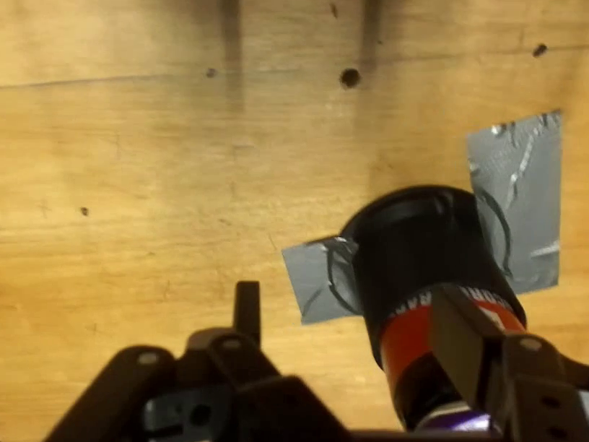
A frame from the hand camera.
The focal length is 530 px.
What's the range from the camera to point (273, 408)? Around 9.2 cm
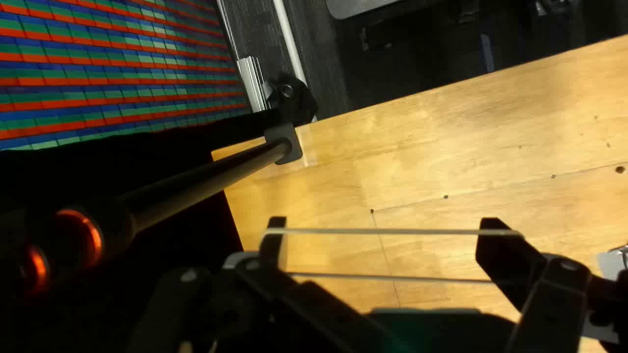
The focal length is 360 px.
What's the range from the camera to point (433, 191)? Around 48.8 cm
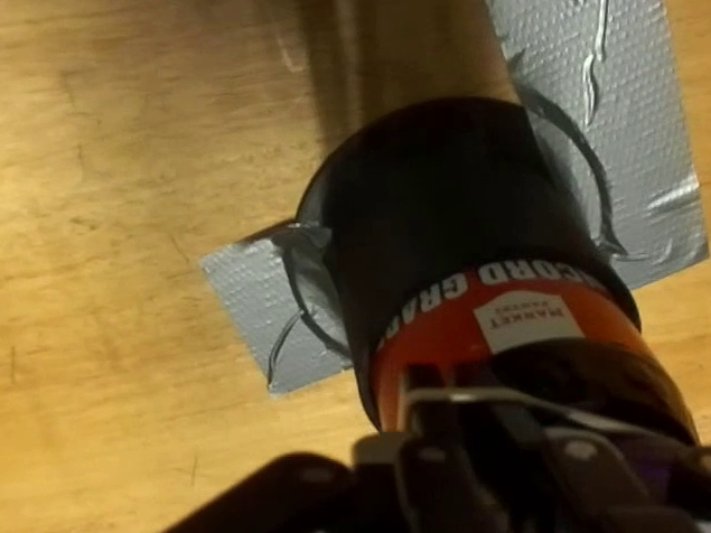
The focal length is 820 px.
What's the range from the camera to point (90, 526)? Around 34.1 cm
